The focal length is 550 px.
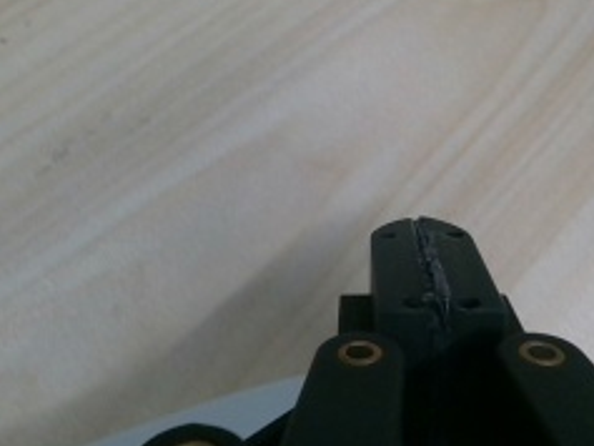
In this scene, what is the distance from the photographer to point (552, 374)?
0.064 m

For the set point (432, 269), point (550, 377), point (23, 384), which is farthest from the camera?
point (23, 384)

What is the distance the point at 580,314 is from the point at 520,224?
2.7 cm

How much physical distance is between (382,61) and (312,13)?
0.076ft

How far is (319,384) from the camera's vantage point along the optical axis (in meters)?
0.065

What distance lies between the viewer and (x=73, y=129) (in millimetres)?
137

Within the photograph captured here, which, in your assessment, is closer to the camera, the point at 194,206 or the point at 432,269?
the point at 432,269

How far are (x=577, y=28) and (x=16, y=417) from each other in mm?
172

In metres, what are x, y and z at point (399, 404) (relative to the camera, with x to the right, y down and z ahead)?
(0.012, 0.021, 0.061)

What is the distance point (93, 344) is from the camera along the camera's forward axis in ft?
0.406

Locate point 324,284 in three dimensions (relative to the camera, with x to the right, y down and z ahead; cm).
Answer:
(0.7, 1.4, 12.8)

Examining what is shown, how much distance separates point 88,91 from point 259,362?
3.05 inches

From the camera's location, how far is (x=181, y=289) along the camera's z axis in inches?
5.01

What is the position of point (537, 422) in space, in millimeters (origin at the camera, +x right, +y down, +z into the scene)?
(27, 22, 57)

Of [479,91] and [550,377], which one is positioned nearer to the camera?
[550,377]

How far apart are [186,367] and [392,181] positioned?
65 mm

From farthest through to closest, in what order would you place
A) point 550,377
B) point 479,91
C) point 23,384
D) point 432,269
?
1. point 479,91
2. point 23,384
3. point 432,269
4. point 550,377

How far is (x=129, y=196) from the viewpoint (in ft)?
0.436

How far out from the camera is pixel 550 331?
0.412 feet

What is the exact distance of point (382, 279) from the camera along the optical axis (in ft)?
0.279

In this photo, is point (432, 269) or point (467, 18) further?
point (467, 18)

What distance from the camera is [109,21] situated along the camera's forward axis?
145mm

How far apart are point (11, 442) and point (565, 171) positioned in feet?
0.469
